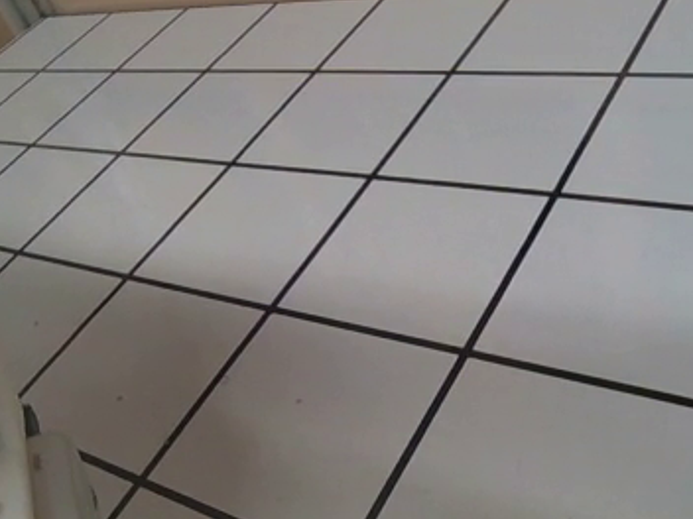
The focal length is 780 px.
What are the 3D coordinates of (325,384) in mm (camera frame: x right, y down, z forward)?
(-8, 52, 318)

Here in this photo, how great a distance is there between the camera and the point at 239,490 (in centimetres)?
28.9

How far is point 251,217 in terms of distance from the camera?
425 millimetres

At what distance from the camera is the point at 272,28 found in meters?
0.607

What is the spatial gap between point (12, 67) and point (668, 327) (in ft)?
2.107

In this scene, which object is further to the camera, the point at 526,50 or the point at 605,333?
the point at 526,50

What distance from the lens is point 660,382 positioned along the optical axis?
273mm

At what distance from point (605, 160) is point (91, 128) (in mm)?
369

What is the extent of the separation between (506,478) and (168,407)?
0.497 feet

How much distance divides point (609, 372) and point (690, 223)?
0.085 metres

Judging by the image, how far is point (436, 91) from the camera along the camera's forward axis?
46.9cm

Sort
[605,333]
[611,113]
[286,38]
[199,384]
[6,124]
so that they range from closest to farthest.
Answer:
[605,333]
[199,384]
[611,113]
[286,38]
[6,124]

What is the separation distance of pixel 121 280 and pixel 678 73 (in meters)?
0.308

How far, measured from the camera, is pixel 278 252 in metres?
0.395

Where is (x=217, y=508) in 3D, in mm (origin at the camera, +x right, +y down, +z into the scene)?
(-49, 94, 285)

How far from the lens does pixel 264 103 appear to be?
0.521m

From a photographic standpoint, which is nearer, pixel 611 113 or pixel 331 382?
pixel 331 382

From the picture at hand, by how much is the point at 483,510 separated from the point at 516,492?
13mm

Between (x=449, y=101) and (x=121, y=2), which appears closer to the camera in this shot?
(x=449, y=101)

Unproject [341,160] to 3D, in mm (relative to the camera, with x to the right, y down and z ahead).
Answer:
(-3, -54, 441)

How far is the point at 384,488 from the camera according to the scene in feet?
0.890

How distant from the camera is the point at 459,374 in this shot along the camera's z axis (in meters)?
0.301

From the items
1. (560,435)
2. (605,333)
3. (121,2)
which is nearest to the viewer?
(560,435)
